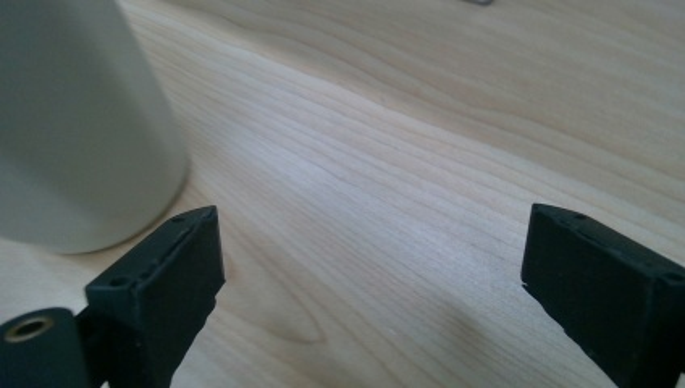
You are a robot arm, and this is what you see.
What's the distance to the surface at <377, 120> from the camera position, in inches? approximately 6.4in
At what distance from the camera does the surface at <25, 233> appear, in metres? approximately 0.112m
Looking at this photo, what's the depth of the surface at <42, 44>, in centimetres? approximately 7.9cm
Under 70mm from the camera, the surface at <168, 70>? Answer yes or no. no
